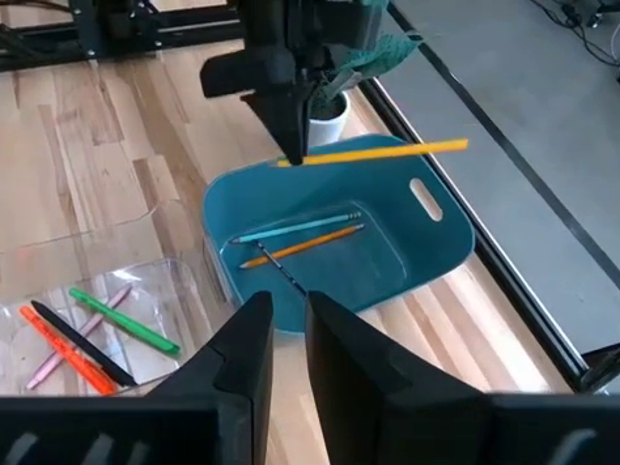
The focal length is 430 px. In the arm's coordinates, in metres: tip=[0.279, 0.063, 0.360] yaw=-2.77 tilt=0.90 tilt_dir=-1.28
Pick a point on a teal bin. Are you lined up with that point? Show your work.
Teal bin: at (442, 248)
Where the gripper would land if it went straight down: (230, 444)
Gap right in the picture ≈ 0.240 m
Gap up in the picture ≈ 0.203 m
Picture right, in the arm's axes = (cos(yaw), sin(yaw)) = (cos(-2.77), sin(-2.77)) = (-0.932, -0.363)
Picture up, in the arm's axes = (-sin(yaw), cos(yaw)) = (0.363, -0.932)
Move = gap right * picture right + gap up * picture up = 0.240 * (-0.932, -0.363) + 0.203 * (0.363, -0.932) = (-0.150, -0.276) m
Target = tip + move = (0.279, 0.063) + (-0.150, -0.276) = (0.129, -0.213) m
Length of the move = sqrt((-0.150)^2 + (-0.276)^2) = 0.314 m
Lined up (within 0.02 m)? 0.314 >= 0.02, so no
